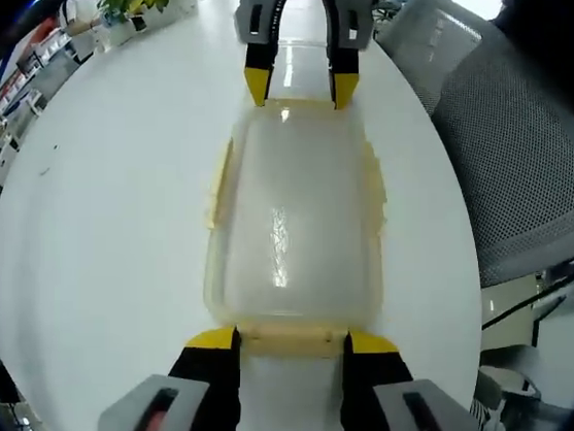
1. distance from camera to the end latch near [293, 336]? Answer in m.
0.10m.
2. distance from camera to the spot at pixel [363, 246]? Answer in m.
0.14m.
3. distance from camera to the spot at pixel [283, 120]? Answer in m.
0.19m.
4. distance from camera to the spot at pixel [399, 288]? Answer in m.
0.13m.
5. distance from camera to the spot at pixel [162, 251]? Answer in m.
0.15m.
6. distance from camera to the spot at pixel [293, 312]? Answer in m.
0.13m.
